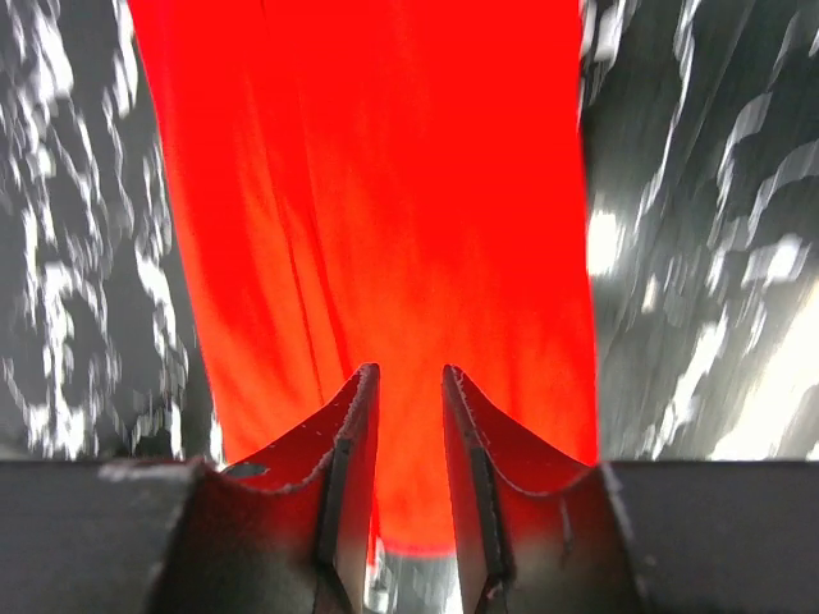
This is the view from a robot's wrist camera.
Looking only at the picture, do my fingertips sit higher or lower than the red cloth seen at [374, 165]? lower
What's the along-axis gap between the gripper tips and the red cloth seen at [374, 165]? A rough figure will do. 5 inches
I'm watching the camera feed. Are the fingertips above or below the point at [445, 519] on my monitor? above
